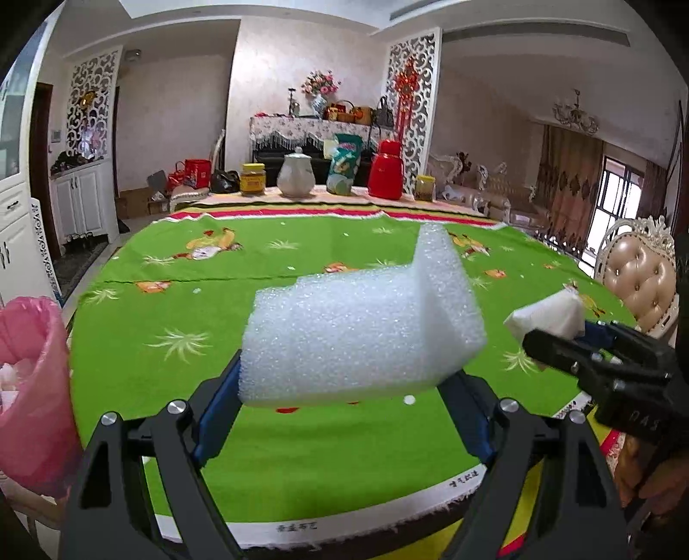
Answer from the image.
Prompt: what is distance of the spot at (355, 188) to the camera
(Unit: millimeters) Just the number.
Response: 1102

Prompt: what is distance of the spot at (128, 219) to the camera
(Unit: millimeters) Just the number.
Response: 2861

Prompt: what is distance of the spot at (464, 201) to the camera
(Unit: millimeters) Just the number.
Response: 3027

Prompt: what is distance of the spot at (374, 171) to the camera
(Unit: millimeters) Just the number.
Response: 962

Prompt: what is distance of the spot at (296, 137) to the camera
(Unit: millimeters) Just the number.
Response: 2268

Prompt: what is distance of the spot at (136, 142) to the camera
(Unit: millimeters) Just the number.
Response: 2539

